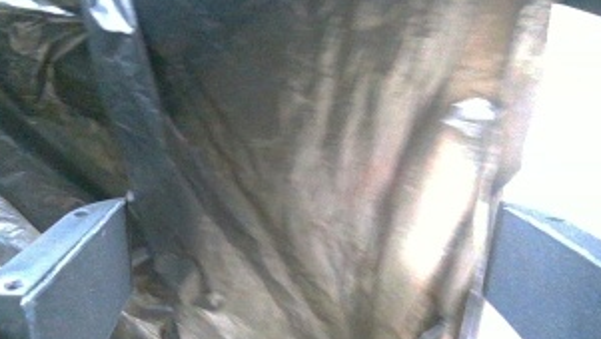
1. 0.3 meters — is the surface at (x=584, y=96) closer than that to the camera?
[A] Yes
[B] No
[B]
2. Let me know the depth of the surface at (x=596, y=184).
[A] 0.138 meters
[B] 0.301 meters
[B]
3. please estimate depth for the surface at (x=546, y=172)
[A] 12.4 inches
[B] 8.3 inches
[A]
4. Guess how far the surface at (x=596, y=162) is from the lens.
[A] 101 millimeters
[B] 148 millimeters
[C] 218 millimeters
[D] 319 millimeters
[D]
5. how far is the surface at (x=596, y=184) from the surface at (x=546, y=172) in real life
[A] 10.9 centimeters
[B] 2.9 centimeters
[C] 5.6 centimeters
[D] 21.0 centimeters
[B]
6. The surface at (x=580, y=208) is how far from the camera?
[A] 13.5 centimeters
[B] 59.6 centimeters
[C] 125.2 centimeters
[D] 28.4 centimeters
[D]
